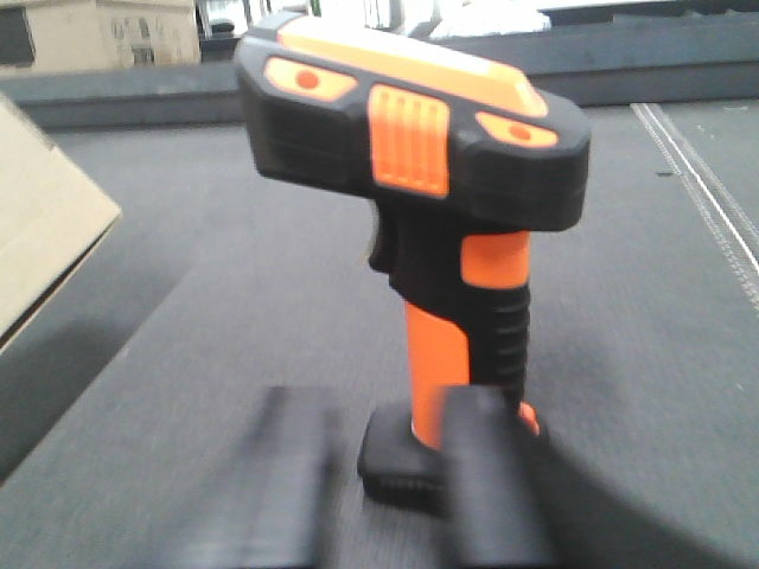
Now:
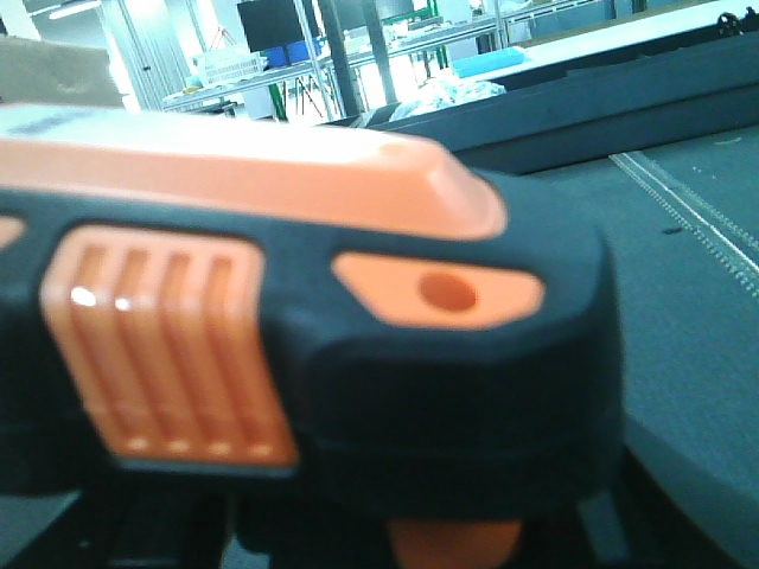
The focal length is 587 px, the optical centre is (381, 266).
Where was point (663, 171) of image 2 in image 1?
[672, 125]
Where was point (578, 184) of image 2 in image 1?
[597, 124]
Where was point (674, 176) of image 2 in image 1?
[680, 130]
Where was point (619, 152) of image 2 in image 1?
[641, 102]
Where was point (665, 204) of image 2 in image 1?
[666, 152]
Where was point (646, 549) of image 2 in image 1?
on the gripper
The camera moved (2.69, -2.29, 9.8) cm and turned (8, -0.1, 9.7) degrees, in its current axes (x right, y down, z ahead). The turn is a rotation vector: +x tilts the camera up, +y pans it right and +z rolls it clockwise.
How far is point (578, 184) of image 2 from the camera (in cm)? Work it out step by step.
Match in image 1: (597, 124)
Lens distortion: small
Corrected for the turn = (597, 124) rotated by (-8, 0.1, -9.7) degrees = (573, 175)
Shift in y = 175 - 184 = -9 px, too small to triangulate
Depth ≈ 56.6 cm
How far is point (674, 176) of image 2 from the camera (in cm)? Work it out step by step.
Match in image 1: (680, 130)
Lens distortion: small
Corrected for the turn = (680, 130) rotated by (-8, 0.1, -9.7) degrees = (653, 167)
Shift in x = 653 - 674 = -21 px
Pixels from centre = 653 - 381 = 272 px
Depth = (focal length × move right - pixels from centre × move ahead) / shift = (587 × 2.69 - 272 × 9.8) / (-21) = (1579.03 - 2665.6) / (-21) = -1086.57 / (-21) = 51.7 cm
